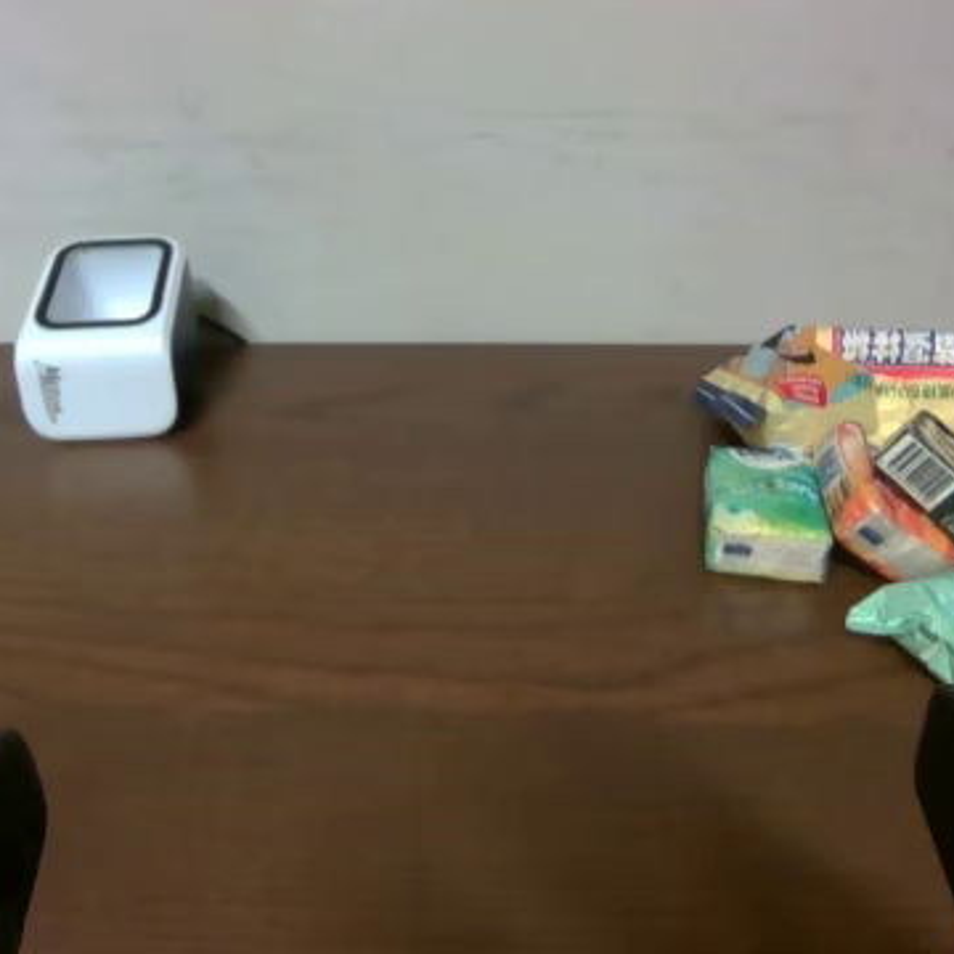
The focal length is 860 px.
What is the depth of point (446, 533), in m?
0.42
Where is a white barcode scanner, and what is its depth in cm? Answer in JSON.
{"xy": [107, 327], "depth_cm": 47.8}
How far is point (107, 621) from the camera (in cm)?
37.2
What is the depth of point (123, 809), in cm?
29.1
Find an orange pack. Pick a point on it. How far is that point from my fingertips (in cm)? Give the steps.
Where the fingertips would meet: at (454, 789), depth ≈ 9.5 cm
Orange pack: at (883, 528), depth ≈ 36.8 cm
Forward = object depth - fingertip depth = 36.8 - 9.5 = 27.3 cm
Right of the fingertips ≈ 18.4 cm
Down from the fingertips ≈ -1.1 cm
Straight-line distance = sqrt(forward^2 + right^2 + down^2) = sqrt(27.3^2 + 18.4^2 + (-1.1)^2) = 32.9 cm
